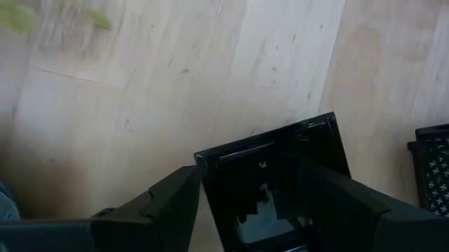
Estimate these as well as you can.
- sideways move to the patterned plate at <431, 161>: 8.3 centimetres to the right
